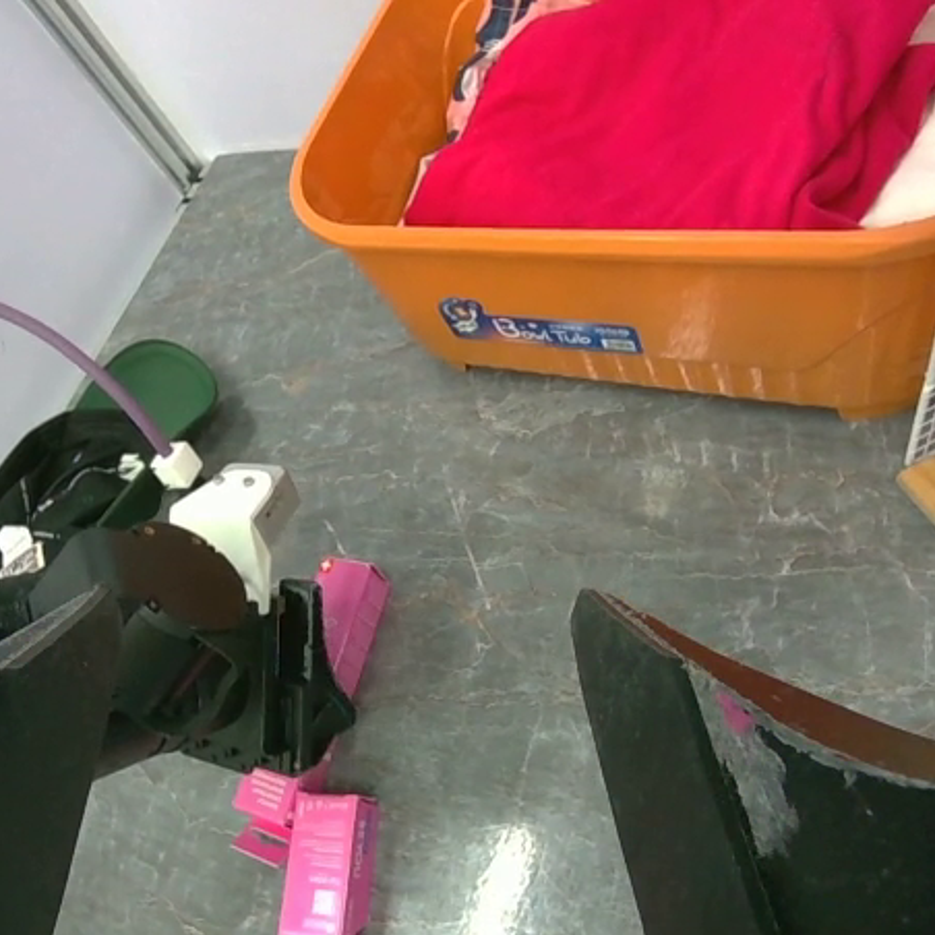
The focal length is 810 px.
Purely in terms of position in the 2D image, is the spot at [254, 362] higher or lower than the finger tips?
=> higher
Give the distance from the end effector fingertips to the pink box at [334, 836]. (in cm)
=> 32.5 cm
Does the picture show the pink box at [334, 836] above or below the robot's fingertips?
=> below
